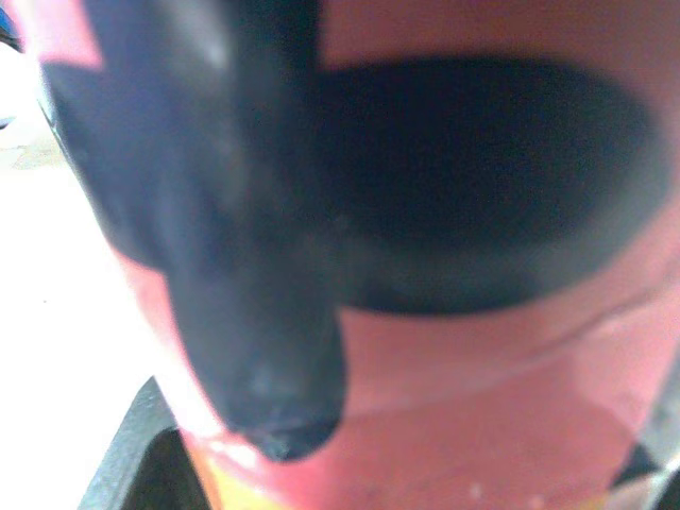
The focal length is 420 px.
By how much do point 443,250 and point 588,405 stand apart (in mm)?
35

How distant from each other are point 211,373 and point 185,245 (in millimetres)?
21

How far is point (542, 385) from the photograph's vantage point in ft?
0.220

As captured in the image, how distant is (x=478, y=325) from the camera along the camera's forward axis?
68 mm

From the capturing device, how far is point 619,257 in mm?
67

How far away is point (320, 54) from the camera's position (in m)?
0.056

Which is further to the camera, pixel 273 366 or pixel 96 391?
pixel 96 391

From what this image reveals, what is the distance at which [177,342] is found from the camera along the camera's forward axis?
68mm

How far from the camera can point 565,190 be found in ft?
0.204

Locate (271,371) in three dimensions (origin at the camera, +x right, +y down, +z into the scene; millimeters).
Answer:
(-11, 18, 67)

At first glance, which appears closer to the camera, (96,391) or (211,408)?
(211,408)

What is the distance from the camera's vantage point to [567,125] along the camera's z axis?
5.8 cm

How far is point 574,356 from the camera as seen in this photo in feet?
0.223

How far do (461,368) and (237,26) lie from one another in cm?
6.0

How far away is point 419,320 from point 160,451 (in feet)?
0.144

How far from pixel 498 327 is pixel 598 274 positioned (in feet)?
0.061

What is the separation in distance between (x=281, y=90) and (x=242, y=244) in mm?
24

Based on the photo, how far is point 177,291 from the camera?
0.065m

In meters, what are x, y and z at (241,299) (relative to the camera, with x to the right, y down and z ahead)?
(-0.016, 0.007, 0.067)

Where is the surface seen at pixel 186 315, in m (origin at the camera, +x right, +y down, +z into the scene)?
(-0.025, 0.009, 0.067)

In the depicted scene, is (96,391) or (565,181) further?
(96,391)
